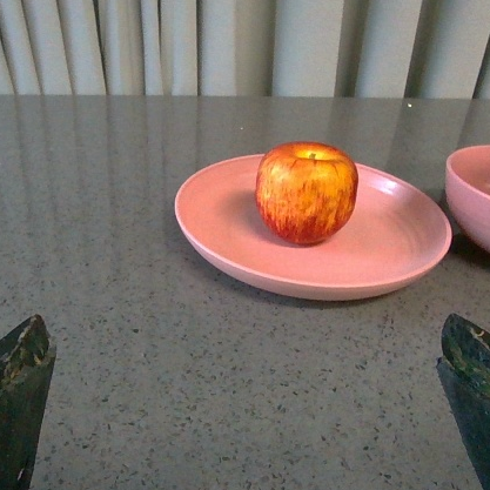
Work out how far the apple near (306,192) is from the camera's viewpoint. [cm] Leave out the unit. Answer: 30.3
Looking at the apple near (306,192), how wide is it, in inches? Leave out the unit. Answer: 2.6
